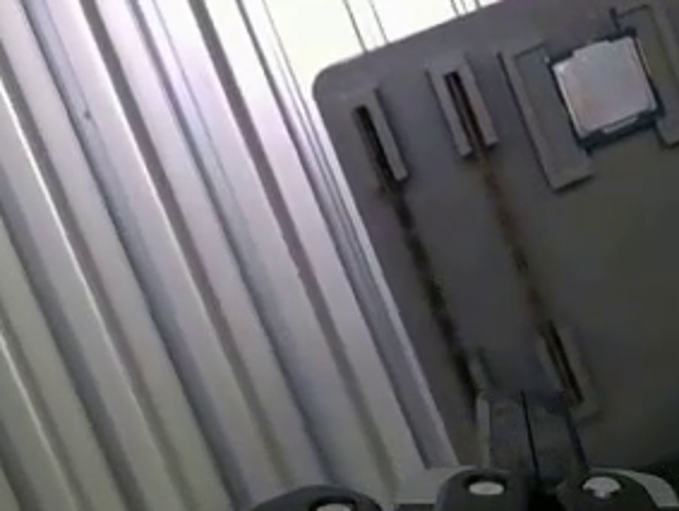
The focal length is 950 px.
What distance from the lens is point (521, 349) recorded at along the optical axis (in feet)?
1.22

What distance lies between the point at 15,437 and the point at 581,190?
24.6 centimetres

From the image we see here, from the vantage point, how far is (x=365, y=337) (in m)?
0.39

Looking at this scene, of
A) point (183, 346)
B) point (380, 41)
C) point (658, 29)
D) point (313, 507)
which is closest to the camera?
point (313, 507)

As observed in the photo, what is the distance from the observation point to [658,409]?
0.37 meters

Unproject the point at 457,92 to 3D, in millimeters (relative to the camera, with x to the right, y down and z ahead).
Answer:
(43, -59, 338)

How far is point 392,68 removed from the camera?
1.176 feet

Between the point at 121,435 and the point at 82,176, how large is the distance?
10.5cm

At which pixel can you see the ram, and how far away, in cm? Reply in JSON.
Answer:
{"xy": [521, 269], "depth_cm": 36.6}

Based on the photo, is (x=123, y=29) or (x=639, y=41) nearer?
(x=639, y=41)

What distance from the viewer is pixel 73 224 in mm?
387

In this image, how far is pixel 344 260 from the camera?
38.2 centimetres

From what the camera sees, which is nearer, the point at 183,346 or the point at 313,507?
the point at 313,507

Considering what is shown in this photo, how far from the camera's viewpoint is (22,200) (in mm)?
388

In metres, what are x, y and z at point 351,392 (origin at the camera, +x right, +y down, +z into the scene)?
(0.006, 0.054, 0.390)

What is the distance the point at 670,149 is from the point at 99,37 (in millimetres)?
226

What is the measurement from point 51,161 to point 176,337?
8.4 centimetres

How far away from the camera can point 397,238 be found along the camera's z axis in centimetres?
36.7
